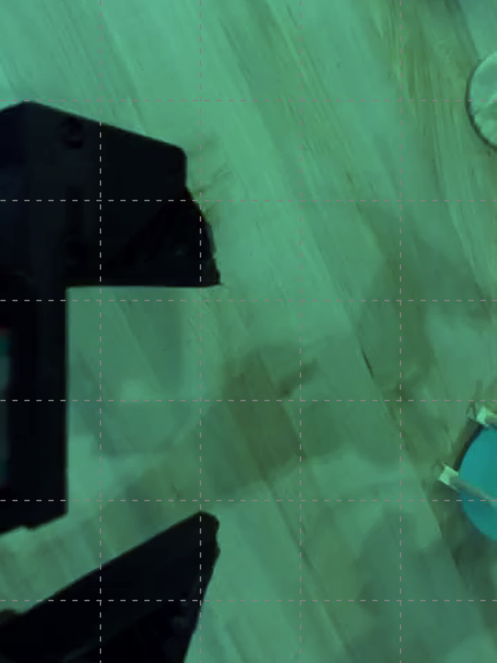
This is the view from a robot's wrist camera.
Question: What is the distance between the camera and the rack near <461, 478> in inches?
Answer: Seen from the camera, the rack near <461, 478> lies at a depth of 19.3 inches.

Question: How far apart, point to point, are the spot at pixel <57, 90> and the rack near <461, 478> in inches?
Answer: The distance from the spot at pixel <57, 90> to the rack near <461, 478> is 19.6 inches.

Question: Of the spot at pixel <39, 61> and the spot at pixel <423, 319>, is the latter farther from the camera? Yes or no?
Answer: yes

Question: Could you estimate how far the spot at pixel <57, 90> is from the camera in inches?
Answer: The spot at pixel <57, 90> lies at roughly 15.5 inches from the camera.

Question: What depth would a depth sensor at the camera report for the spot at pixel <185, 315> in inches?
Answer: The spot at pixel <185, 315> sits 17.3 inches from the camera.

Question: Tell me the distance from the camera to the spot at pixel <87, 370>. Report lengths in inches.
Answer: The camera sees the spot at pixel <87, 370> at a depth of 16.8 inches.

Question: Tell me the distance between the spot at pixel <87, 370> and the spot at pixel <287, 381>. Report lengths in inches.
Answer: A string stretched from the spot at pixel <87, 370> to the spot at pixel <287, 381> would measure 7.0 inches.

